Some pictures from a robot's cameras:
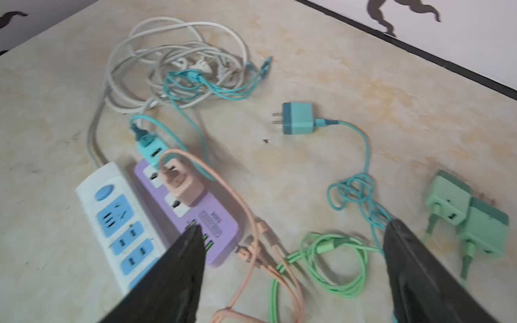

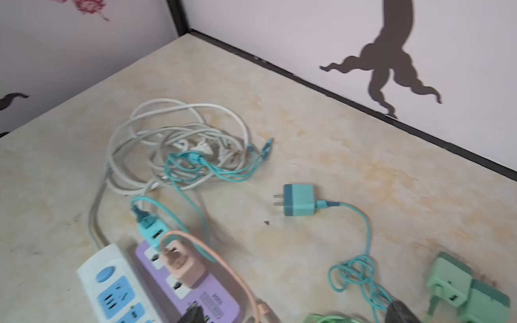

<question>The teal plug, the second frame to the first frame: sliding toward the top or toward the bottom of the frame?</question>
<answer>toward the top</answer>
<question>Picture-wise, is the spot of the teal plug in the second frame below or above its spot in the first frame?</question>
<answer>below</answer>
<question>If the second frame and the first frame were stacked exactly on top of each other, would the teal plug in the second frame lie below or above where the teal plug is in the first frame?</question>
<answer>below</answer>
